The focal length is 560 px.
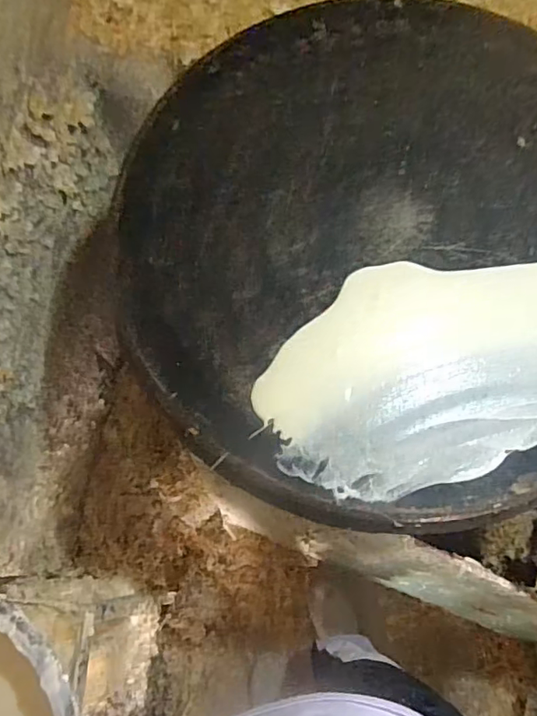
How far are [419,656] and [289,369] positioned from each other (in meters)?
0.895

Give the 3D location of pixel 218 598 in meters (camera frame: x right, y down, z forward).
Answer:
(-0.110, 0.525, 1.155)

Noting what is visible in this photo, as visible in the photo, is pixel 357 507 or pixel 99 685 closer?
pixel 357 507

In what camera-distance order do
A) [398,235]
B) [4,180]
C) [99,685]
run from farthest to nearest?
[99,685], [4,180], [398,235]

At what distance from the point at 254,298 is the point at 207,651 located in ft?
2.841

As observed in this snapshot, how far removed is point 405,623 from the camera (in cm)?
115.4

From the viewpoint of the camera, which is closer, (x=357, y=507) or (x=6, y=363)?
(x=357, y=507)

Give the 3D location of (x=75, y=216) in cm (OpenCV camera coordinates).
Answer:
(-32.3, -22.6, 101.5)

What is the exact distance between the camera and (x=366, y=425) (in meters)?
0.558

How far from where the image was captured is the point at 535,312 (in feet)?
1.957

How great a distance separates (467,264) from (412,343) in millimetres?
106

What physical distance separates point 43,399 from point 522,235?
78.2 centimetres

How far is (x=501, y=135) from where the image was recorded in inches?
26.48

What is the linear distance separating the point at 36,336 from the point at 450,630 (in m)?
1.021

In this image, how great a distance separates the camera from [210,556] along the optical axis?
117.0 cm

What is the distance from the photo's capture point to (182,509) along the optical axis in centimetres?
101.8

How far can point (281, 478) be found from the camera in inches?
21.65

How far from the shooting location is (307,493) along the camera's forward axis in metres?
0.543

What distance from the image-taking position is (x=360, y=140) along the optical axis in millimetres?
674

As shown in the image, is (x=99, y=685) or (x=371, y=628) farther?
(x=371, y=628)

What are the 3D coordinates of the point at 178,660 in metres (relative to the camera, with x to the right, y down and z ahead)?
(-0.193, 0.648, 1.115)

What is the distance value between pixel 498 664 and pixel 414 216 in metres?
0.992

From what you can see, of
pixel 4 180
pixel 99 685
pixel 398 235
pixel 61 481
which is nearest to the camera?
pixel 398 235
